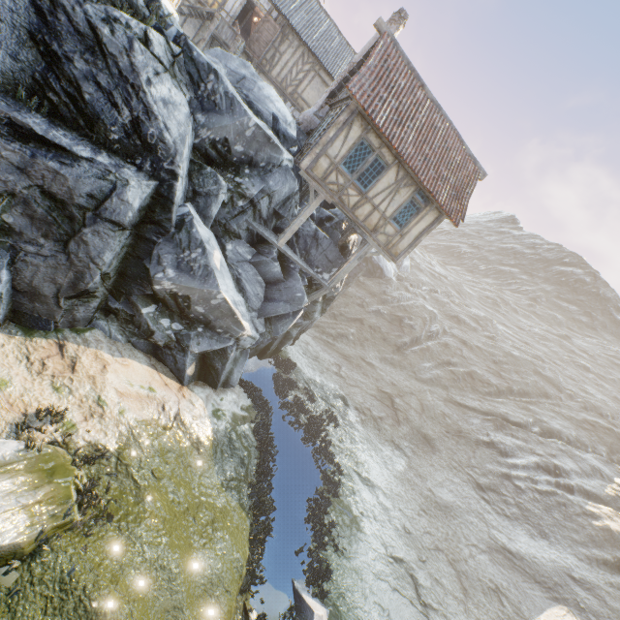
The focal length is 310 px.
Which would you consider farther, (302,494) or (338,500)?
(338,500)

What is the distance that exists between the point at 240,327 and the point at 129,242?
5077 mm

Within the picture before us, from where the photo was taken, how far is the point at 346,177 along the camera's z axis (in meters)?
12.8

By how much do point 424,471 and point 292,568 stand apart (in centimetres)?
1330

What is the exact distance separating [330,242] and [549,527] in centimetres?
2300

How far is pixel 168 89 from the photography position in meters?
8.20

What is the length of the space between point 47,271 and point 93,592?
680 centimetres

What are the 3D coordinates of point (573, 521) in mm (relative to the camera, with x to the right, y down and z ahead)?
(17577, 14094, 20641)

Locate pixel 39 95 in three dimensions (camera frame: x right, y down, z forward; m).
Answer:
(-5.91, -4.68, 6.76)

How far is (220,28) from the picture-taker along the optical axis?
695 inches

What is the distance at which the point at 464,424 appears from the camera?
87.1 ft

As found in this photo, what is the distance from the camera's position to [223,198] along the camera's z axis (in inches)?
445

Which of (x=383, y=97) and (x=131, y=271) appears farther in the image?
(x=383, y=97)

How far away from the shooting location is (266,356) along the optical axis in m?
19.7

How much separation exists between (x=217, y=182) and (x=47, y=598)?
10.9 meters

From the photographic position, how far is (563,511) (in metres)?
21.1

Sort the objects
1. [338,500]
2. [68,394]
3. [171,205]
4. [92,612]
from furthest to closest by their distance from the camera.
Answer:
[338,500] > [171,205] > [68,394] > [92,612]

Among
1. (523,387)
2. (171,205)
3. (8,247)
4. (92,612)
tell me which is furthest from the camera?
(523,387)

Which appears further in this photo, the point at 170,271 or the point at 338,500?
the point at 338,500

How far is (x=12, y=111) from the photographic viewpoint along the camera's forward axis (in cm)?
610

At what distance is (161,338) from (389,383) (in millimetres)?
21152

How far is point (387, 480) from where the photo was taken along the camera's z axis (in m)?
18.1

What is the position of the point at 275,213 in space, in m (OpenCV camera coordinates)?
(-1.59, -4.46, 14.36)
